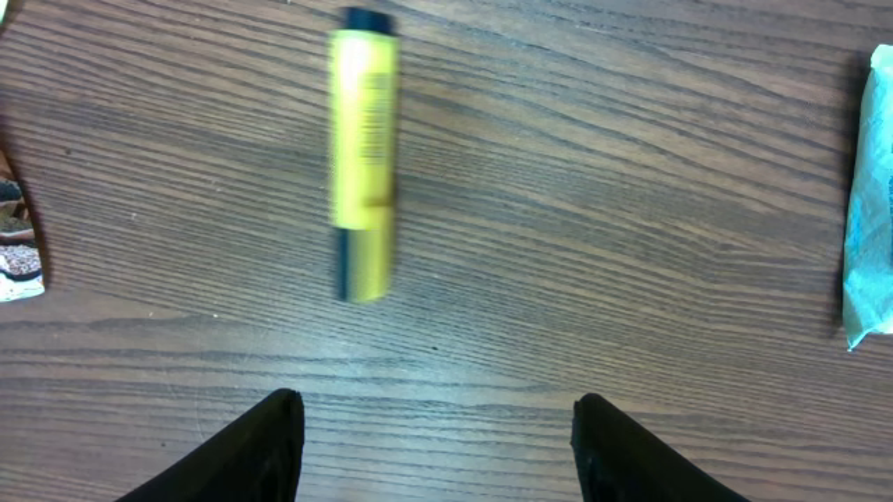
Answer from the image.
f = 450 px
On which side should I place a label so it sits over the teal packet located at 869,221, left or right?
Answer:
right
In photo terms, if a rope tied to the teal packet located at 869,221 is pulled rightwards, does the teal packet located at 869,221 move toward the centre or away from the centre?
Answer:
away from the centre
